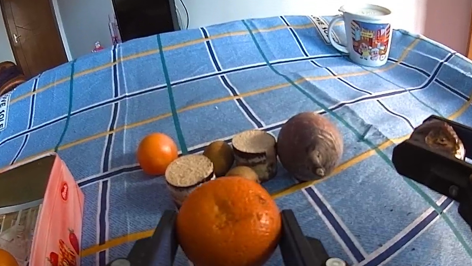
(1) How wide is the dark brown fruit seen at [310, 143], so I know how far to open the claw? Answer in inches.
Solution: about 1.8 inches
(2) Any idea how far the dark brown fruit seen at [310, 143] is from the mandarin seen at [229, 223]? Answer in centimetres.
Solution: about 9.2 centimetres
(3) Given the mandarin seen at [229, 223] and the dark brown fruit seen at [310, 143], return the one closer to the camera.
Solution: the mandarin
